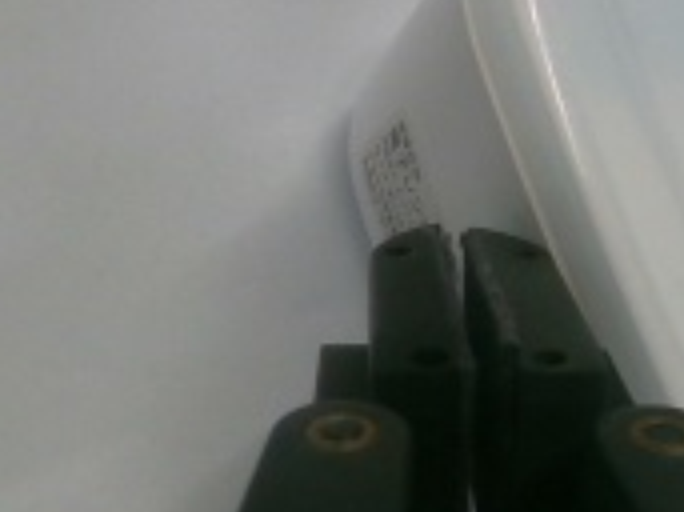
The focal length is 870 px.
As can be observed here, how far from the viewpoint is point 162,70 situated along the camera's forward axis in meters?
0.145

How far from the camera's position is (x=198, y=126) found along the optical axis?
14.5 cm

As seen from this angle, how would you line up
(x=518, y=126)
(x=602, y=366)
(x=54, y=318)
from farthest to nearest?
(x=54, y=318), (x=518, y=126), (x=602, y=366)

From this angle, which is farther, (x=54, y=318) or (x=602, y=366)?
(x=54, y=318)

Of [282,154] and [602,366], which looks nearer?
[602,366]

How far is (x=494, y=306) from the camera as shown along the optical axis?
0.088 metres

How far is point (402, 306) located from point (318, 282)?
0.052 m

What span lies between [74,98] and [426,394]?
85mm

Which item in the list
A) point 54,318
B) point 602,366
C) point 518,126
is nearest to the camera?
point 602,366

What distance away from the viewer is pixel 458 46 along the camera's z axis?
102mm

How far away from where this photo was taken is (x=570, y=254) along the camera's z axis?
8.9cm

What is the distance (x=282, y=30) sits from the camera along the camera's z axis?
155mm

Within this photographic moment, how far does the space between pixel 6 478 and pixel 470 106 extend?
8.0 cm

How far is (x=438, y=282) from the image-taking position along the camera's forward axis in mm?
98

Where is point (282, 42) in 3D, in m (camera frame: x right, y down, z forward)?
(-0.010, -0.037, 0.154)

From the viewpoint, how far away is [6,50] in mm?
137

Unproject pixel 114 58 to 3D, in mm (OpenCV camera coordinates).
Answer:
(-36, -31, 143)

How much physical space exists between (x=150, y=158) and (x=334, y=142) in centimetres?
3.1

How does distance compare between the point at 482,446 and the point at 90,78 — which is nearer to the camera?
the point at 482,446

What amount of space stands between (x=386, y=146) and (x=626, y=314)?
0.052 m

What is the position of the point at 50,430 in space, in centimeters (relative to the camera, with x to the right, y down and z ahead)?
(-4.1, 2.5, 12.4)

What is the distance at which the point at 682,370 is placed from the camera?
89 millimetres

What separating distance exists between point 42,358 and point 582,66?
0.084 meters
